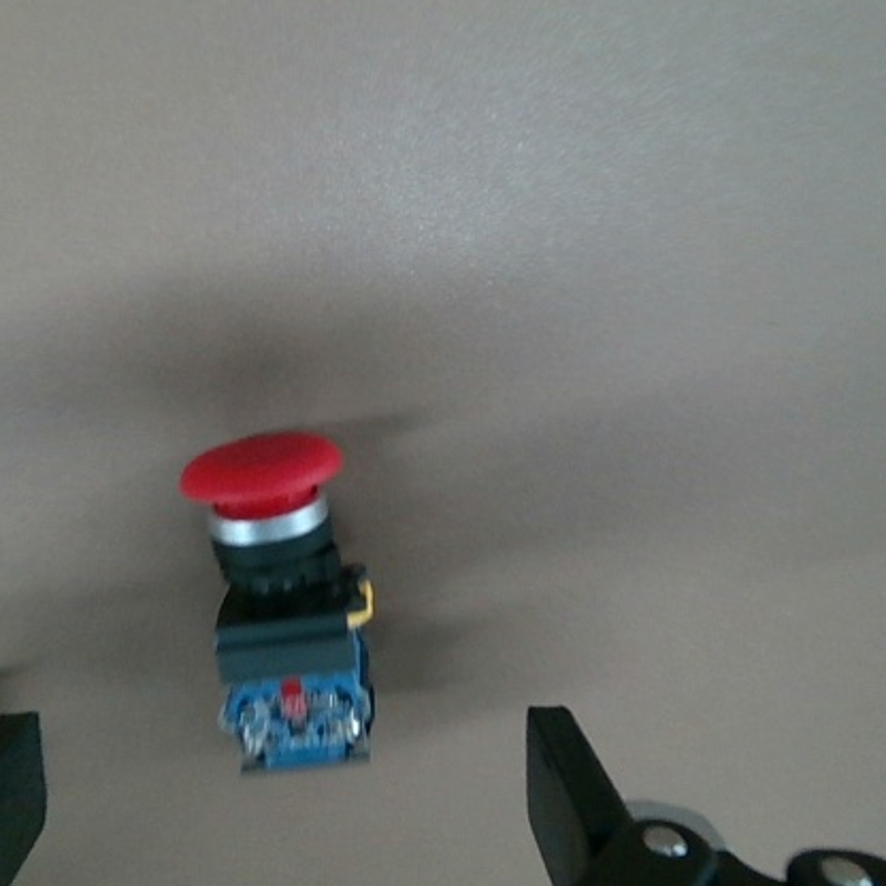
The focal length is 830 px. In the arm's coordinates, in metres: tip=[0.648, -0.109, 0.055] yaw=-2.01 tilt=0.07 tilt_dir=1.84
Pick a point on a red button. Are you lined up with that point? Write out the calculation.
Red button: at (275, 614)
Going straight down, the gripper lands at: (297, 665)
Error right in the image ≈ -0.006 m
Error up in the image ≈ 0.010 m
Image right, in the arm's axes = (cos(yaw), sin(yaw)) = (cos(-2.01), sin(-2.01)) = (-0.425, -0.905)
Image up, in the arm's axes = (-sin(yaw), cos(yaw)) = (0.905, -0.425)
Move = error right · image right + error up · image up = -0.006 · (-0.425, -0.905) + 0.010 · (0.905, -0.425) = (0.012, 0.001) m
Target = tip + move = (0.648, -0.109) + (0.012, 0.001) = (0.660, -0.108) m
Distance to move = √(0.012² + 0.001²) = 0.012 m
Lined up (within 0.02 m)? 0.012 < 0.02, so yes
